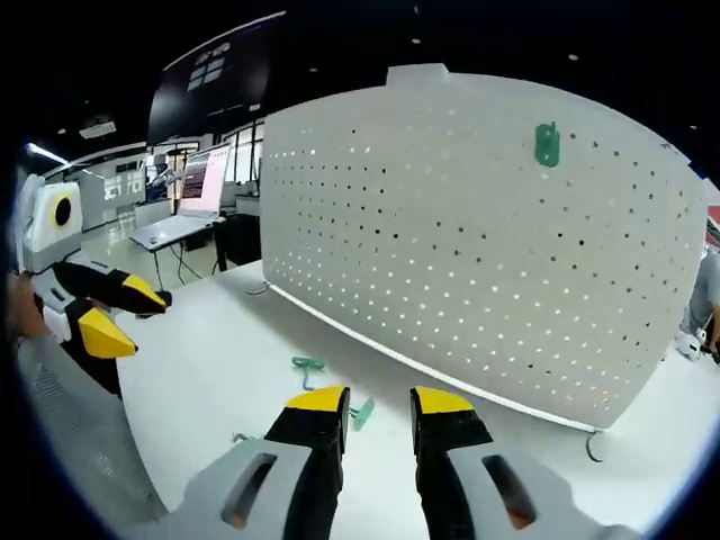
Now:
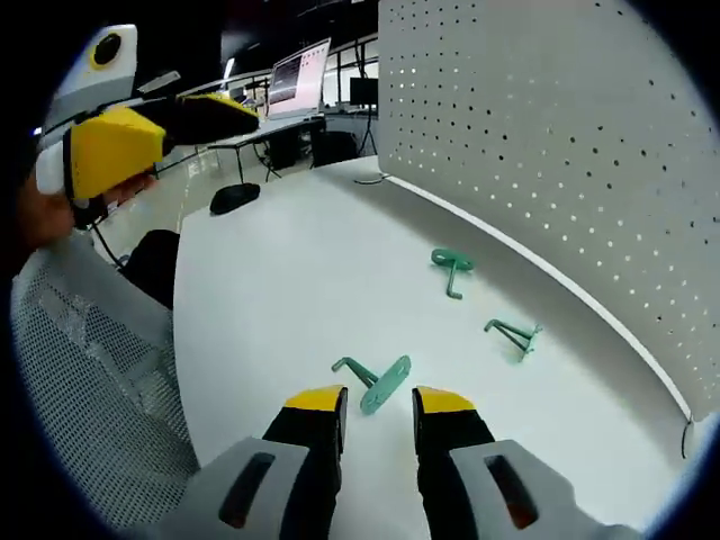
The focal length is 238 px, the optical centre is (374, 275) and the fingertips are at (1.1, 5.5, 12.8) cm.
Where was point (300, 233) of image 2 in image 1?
[203, 343]
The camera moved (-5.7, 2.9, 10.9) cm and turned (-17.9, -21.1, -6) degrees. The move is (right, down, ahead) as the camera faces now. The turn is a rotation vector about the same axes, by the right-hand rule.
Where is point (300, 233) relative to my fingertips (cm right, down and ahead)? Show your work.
In image 1: (203, 343)
Lens distortion: too large to triangulate
Depth by eye ≈ 28.1 cm
Right of the camera ≈ -9.1 cm
Down from the camera ≈ -5.2 cm
Offset = (right, down, depth) - fingertips = (-9.1, -5.2, 28.1) - (1.1, 5.5, 12.8) = (-10.2, -10.7, 15.3) cm
Would closing now pinch that exact spot? no
